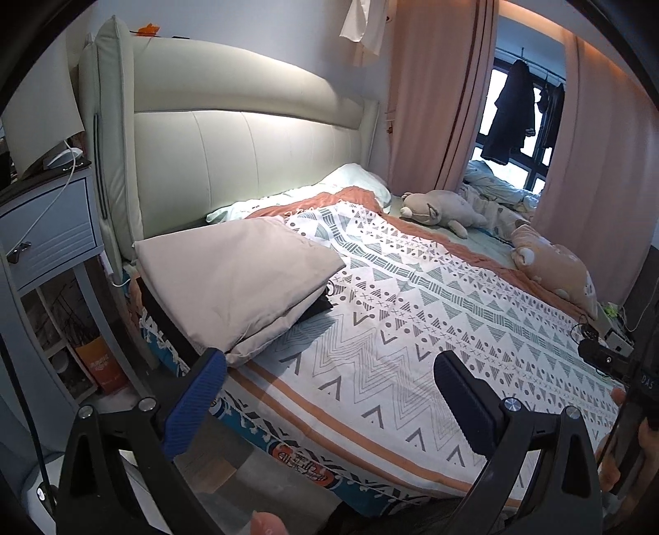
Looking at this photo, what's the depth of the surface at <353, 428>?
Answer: Estimated at 314 mm.
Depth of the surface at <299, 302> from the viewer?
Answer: 390 mm or so.
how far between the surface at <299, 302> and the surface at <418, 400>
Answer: 254 mm or so.
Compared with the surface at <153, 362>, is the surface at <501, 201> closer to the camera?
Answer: No.
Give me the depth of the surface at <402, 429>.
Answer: 318 mm or so.
